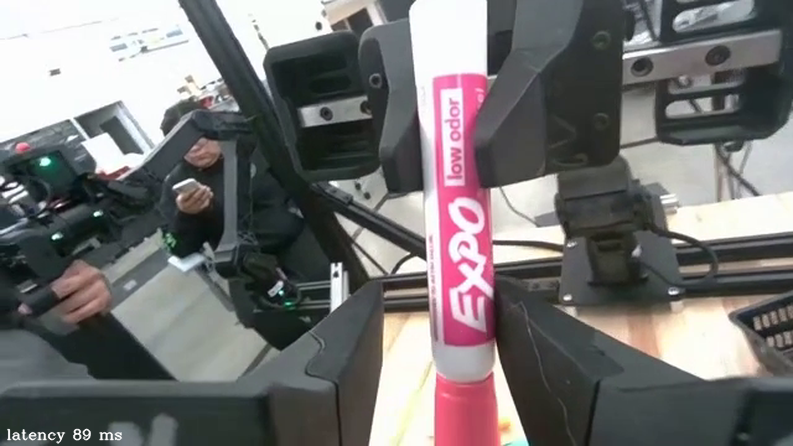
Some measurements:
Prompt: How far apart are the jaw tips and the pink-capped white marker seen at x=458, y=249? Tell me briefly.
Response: 20 mm from the fingertips.

